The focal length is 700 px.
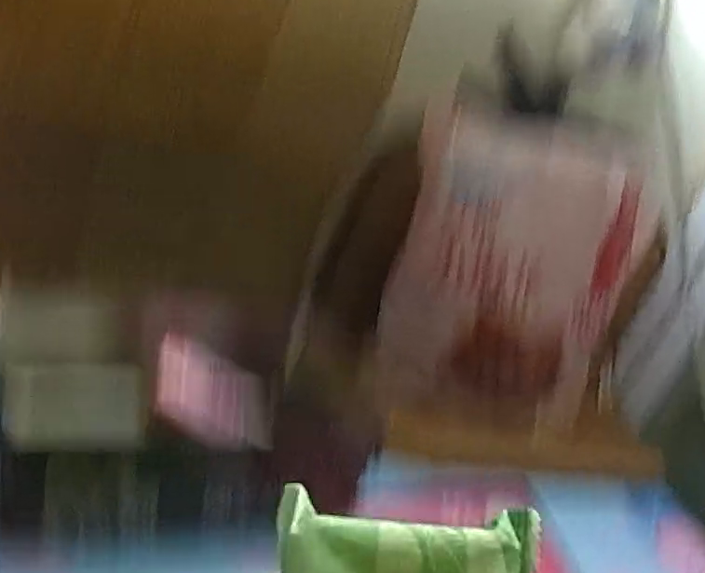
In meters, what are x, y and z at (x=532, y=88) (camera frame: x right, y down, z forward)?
(0.143, -0.166, 0.538)

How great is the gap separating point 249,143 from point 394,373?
0.202m

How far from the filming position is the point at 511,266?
1.643 ft

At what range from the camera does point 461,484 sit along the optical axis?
46.8cm

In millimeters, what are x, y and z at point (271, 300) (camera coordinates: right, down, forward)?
(-63, 10, 540)

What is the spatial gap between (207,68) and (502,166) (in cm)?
21.7

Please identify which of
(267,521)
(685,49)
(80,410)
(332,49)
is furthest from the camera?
(685,49)

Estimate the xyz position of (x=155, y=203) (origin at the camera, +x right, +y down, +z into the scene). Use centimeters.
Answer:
(-13.2, -6.0, 45.8)

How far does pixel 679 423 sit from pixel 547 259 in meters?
0.295

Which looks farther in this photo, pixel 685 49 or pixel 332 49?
pixel 685 49

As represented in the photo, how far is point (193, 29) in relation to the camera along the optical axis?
403 millimetres

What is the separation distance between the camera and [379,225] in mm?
530

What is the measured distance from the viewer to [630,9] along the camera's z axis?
0.469 metres

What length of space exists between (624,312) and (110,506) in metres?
0.585

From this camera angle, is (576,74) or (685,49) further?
(685,49)

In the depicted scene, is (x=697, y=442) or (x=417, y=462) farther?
(x=697, y=442)

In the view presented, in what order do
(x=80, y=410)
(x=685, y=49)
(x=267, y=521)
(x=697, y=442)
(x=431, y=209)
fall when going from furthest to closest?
(x=697, y=442) > (x=685, y=49) > (x=431, y=209) > (x=267, y=521) > (x=80, y=410)

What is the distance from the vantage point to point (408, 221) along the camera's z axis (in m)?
0.525

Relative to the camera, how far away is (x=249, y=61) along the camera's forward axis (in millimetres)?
426

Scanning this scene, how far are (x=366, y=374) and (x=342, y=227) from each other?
114mm

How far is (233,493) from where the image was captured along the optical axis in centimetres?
32.6

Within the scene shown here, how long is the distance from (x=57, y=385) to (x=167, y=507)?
80 millimetres

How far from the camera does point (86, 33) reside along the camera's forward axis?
1.248 ft
